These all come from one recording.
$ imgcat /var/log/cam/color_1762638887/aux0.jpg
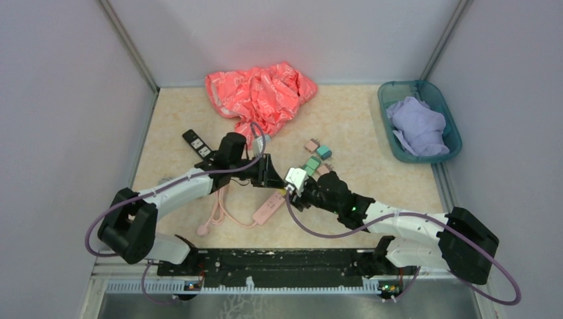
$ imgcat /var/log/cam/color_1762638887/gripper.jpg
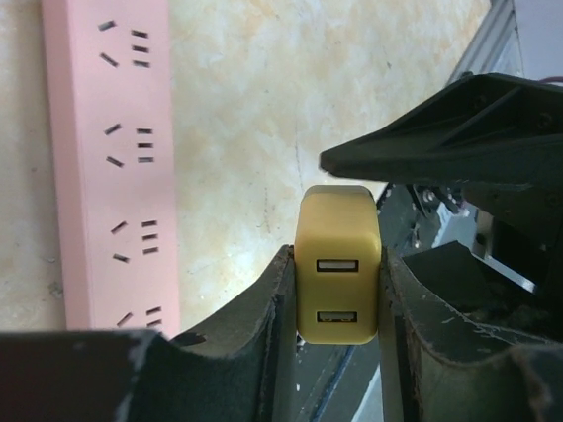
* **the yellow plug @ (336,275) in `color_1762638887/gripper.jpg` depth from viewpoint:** 125 mm.
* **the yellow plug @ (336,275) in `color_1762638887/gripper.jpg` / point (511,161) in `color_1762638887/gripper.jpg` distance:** 65 mm.
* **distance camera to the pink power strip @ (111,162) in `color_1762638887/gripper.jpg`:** 191 mm.
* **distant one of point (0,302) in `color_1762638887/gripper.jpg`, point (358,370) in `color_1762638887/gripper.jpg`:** Point (358,370) in `color_1762638887/gripper.jpg`.
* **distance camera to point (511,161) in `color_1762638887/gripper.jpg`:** 125 mm.
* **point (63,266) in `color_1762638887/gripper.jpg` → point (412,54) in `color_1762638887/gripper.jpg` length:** 361 mm.
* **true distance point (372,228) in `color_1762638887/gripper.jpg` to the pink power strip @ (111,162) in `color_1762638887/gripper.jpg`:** 121 mm.
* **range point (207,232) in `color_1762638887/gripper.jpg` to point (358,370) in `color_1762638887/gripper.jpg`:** 218 mm.
